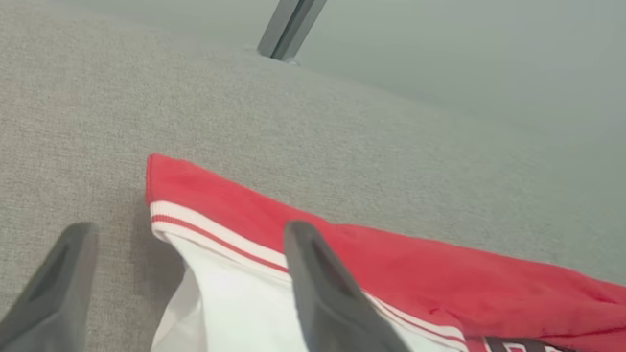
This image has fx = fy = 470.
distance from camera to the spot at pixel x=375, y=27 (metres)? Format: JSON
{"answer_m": 0.773}

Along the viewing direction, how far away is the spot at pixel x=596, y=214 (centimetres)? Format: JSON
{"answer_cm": 52.4}

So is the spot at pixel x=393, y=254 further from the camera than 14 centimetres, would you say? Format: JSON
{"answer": true}

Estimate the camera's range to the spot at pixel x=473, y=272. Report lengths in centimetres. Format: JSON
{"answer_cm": 28.6}

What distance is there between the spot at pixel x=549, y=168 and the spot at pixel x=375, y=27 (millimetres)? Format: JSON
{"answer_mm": 340}

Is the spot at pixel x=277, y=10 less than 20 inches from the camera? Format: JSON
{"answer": false}

